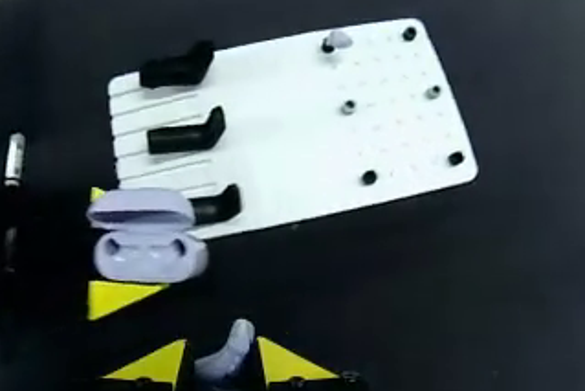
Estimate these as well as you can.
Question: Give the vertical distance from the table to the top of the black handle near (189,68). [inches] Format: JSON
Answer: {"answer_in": 1.6}

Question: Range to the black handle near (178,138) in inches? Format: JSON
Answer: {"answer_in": 11.5}

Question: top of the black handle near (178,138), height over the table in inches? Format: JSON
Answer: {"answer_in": 1.7}

